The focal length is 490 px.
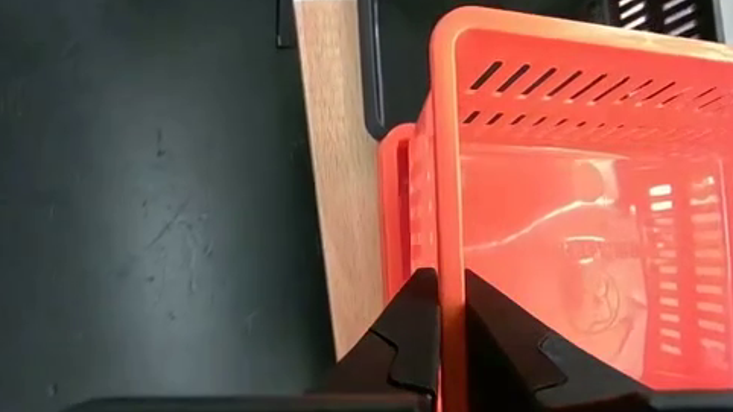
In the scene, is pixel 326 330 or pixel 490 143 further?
pixel 326 330

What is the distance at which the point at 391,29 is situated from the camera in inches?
8.92

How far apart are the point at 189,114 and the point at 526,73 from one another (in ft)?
0.92

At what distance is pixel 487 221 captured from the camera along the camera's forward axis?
0.18 meters

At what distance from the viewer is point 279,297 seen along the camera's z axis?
13.73 inches

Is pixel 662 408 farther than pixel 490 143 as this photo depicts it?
No

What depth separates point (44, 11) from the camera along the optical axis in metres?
0.35

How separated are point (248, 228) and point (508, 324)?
29.5cm

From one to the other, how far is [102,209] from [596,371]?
13.48 inches

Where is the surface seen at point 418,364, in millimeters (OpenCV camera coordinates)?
(7, 21, 65)

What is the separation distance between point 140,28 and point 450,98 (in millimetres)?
326

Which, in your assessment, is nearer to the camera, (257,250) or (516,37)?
(516,37)

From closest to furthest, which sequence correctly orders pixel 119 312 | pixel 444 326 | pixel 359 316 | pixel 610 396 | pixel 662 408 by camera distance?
pixel 662 408
pixel 610 396
pixel 444 326
pixel 359 316
pixel 119 312

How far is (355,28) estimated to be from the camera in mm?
225

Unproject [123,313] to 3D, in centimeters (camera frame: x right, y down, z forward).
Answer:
(-15.5, 7.0, 33.1)

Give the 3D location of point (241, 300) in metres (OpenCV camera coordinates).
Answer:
(-0.084, 0.064, 0.344)

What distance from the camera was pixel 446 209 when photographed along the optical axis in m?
0.09

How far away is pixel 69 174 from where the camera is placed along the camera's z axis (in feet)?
1.11

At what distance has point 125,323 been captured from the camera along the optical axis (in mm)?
330

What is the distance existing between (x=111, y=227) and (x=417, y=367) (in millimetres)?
322

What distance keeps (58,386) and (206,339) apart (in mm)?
89

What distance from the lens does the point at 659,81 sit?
0.434ft

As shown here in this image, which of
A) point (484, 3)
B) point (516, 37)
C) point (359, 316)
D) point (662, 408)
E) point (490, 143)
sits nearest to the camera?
point (662, 408)
